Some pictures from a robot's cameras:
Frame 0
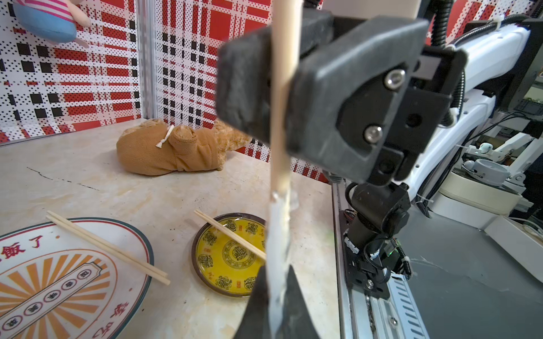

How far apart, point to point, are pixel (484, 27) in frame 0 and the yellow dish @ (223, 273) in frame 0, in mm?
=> 471
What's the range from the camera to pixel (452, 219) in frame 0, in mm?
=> 610
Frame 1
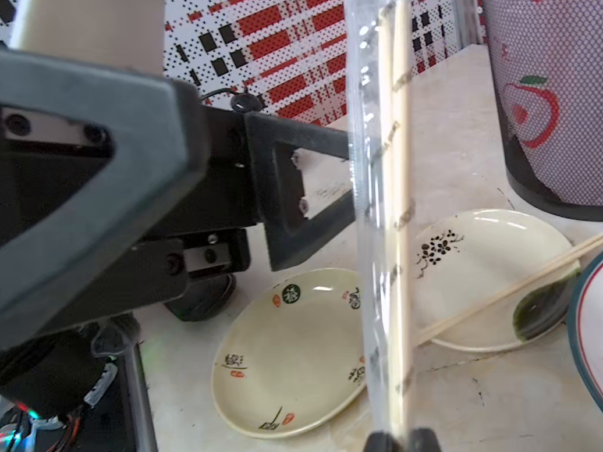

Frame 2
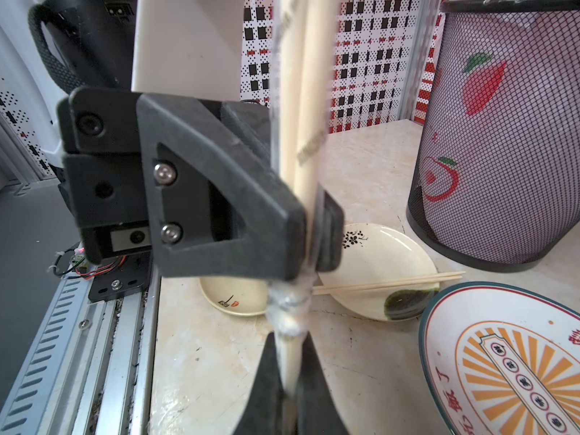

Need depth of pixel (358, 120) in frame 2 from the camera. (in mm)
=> 777
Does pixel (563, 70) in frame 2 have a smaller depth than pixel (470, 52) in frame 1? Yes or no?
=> Yes
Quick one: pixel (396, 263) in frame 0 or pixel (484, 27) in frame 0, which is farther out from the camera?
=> pixel (396, 263) in frame 0
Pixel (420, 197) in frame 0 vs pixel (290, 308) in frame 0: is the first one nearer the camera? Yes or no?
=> No
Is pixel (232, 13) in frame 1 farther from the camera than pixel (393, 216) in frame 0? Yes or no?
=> Yes
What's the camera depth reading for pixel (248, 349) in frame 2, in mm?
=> 266
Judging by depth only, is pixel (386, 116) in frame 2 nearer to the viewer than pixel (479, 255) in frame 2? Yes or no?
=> No
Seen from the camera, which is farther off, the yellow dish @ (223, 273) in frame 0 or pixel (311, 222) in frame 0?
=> pixel (311, 222) in frame 0
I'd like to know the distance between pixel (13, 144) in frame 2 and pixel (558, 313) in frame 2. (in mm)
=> 929
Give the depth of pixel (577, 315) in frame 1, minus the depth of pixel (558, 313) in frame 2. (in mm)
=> -35
